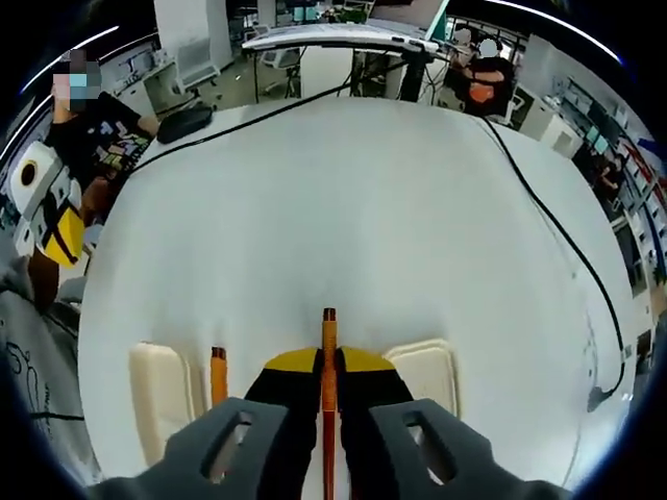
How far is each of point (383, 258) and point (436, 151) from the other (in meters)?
0.168

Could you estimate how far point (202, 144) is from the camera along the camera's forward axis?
223 mm

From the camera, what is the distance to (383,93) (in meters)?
1.710

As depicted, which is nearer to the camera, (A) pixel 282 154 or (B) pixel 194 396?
(B) pixel 194 396

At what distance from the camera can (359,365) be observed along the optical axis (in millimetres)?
84

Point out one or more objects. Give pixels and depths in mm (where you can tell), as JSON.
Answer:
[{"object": "thin orange-brown stick", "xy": [329, 354], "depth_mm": 114}, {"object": "black cable", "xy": [541, 200]}, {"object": "white table", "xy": [354, 188], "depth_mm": 183}]

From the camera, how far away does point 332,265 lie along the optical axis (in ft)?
0.485

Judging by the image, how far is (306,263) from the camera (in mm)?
148

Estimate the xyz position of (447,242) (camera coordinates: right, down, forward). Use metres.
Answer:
(0.094, -0.006, 0.160)

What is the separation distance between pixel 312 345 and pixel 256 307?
0.042 meters

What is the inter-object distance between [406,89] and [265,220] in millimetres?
471

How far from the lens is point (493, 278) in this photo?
0.473 ft

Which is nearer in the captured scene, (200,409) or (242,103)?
(200,409)

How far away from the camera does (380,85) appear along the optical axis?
1.713 metres

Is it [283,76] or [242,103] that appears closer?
[242,103]

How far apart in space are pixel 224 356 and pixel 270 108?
1.035 feet

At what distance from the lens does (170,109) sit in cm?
192.3

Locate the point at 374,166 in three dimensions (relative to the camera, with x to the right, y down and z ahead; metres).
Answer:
(0.042, -0.081, 0.200)
